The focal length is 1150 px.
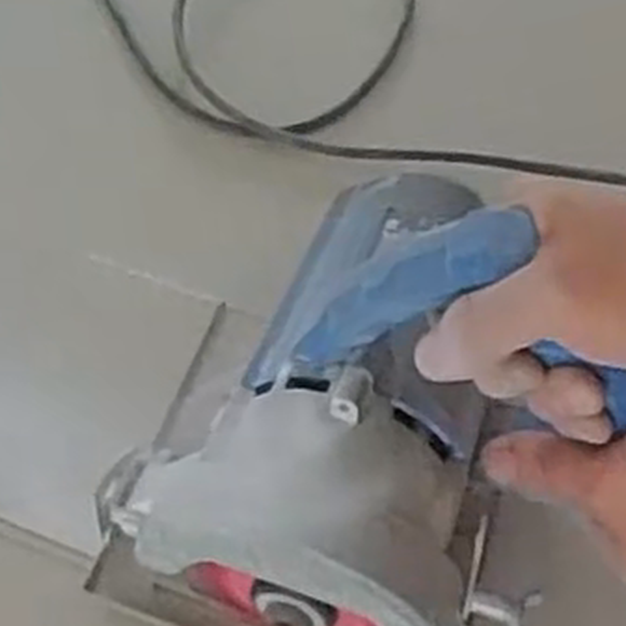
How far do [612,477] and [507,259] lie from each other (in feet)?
0.29

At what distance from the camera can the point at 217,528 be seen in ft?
1.41

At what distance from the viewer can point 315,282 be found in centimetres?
49.6

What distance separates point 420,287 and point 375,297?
23mm

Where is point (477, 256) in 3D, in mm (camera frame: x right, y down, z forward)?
(57, -20, 395)

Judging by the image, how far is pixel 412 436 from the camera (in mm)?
449

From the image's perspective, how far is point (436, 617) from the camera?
43.0 cm

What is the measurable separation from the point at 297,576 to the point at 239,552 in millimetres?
22

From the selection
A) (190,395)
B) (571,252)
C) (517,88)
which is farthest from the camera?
(517,88)

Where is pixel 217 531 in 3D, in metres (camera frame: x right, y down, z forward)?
(-0.034, 0.078, 0.429)

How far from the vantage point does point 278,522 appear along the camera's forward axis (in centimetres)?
41.9

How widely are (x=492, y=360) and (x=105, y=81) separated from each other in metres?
0.33

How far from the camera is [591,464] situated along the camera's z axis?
1.397ft

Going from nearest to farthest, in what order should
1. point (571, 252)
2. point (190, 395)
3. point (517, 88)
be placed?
1. point (571, 252)
2. point (190, 395)
3. point (517, 88)

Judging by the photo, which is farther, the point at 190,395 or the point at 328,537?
the point at 190,395

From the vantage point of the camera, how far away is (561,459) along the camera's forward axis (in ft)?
1.44

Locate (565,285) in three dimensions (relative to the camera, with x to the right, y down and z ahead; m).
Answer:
(0.083, -0.009, 0.380)

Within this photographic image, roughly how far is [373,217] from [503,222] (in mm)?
123

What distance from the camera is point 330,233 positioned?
0.53 m

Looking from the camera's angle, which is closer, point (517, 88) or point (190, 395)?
point (190, 395)

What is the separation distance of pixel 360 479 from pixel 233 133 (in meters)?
0.26

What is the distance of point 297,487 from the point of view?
1.400 ft
